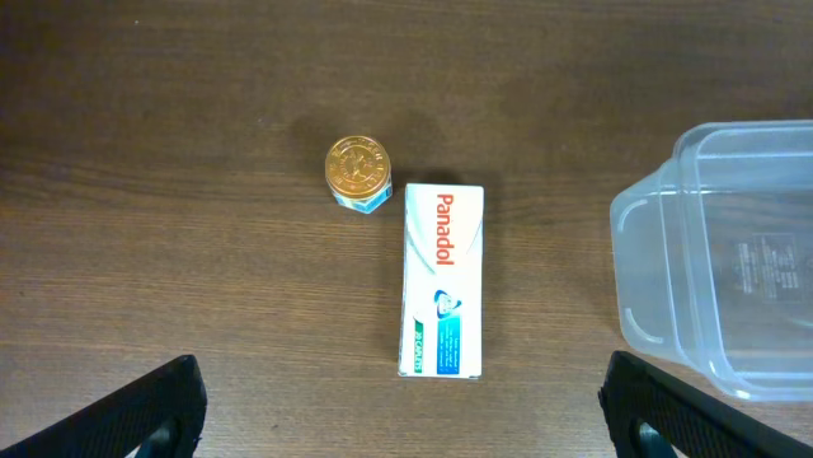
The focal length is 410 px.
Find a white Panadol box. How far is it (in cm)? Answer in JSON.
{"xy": [441, 318], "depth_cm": 25.4}
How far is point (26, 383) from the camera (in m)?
0.272
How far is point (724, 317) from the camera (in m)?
0.285
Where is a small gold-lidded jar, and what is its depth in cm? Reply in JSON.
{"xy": [357, 163], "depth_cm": 24.9}
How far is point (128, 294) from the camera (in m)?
0.284
